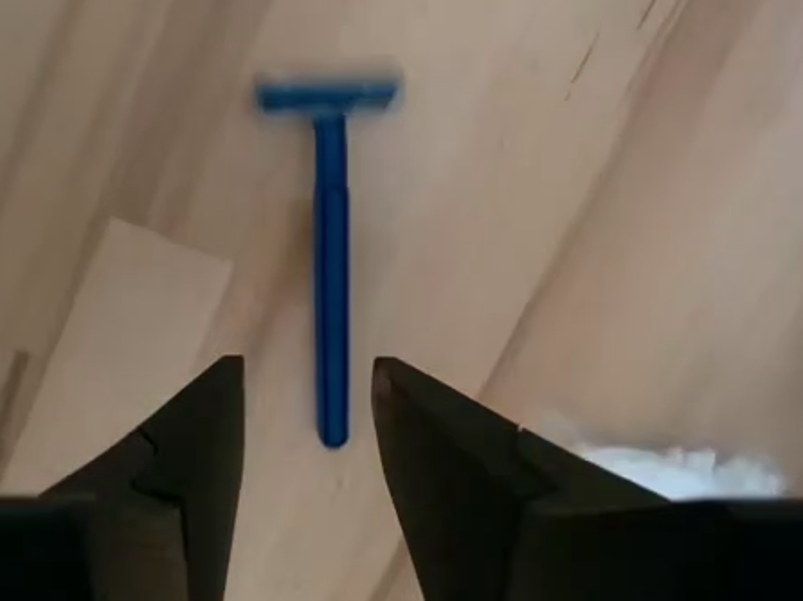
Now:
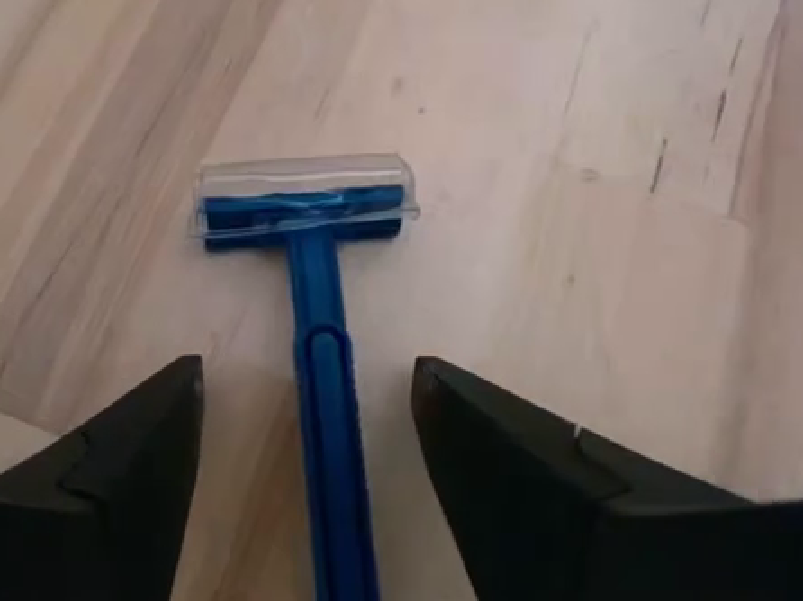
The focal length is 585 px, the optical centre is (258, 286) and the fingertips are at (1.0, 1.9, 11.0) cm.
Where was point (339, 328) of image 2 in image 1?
[343, 186]
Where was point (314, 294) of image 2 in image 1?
[329, 161]
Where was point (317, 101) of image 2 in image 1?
out of view
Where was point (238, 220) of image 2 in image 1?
[284, 103]
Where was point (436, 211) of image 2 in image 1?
[423, 85]
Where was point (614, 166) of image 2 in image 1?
[556, 53]
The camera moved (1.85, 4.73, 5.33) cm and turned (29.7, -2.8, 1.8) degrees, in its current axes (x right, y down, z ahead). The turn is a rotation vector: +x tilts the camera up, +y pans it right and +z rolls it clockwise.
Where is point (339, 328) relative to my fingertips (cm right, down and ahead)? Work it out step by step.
Match in image 1: (343, 186)
Lens distortion: small
Corrected for the turn = (343, 186) rotated by (-29.7, 2.8, -1.8) degrees = (380, 496)
Parallax in y = 496 - 328 = 168 px
Pixels from centre = 496 - 286 = 210 px
Depth = (focal length * move down - pixels from centre * move ahead) / parallax = (585 * 4.73 - 210 * 5.33) / 168 = (2767.05 - 1119.3) / 168 = 1647.75 / 168 = 9.8 cm
Right of the camera = (x - centre x) * depth / focal length = (339 - 258) * 9.8 / 585 = 1.4 cm
Down from the camera = (y - centre y) * depth / focal length = (328 - 286) * 9.8 / 585 = 0.7 cm
From the fingertips = (right, down, depth) - fingertips = (1.4, 0.7, 9.8) - (1.0, 1.9, 11.0) = (0.4, -1.2, -1.2) cm
Between the fingers? maybe
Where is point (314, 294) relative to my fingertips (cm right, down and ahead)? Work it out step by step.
Match in image 1: (329, 161)
Lens distortion: small
Corrected for the turn = (329, 161) rotated by (-29.7, 2.8, -1.8) degrees = (362, 469)
Parallax in y = 469 - 294 = 175 px
Pixels from centre = 469 - 286 = 183 px
Depth = (focal length * move down - pixels from centre * move ahead) / parallax = (585 * 4.73 - 183 * 5.33) / 175 = (2767.05 - 975.39) / 175 = 1791.66 / 175 = 10.2 cm
Right of the camera = (x - centre x) * depth / focal length = (314 - 258) * 10.2 / 585 = 1.0 cm
Down from the camera = (y - centre y) * depth / focal length = (294 - 286) * 10.2 / 585 = 0.1 cm
From the fingertips = (right, down, depth) - fingertips = (1.0, 0.1, 10.2) - (1.0, 1.9, 11.0) = (0.0, -1.8, -0.8) cm
Between the fingers? no
